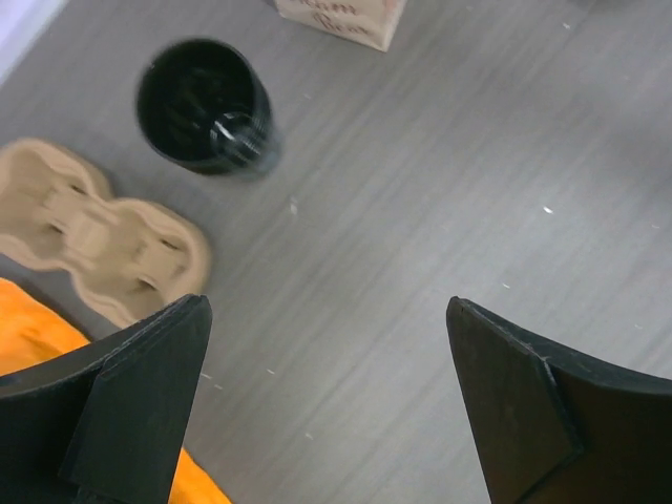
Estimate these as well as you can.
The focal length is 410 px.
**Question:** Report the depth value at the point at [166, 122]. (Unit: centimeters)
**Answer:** 31.6 centimeters, roughly.

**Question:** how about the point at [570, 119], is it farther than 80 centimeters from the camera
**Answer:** No.

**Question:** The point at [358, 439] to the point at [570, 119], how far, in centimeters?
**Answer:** 36.5 centimeters or so.

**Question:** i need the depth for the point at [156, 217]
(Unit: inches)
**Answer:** I'd estimate 13.8 inches.

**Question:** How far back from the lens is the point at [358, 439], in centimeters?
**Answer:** Estimated at 39.8 centimeters.

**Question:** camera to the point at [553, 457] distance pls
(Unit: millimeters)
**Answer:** Looks like 79 millimeters.

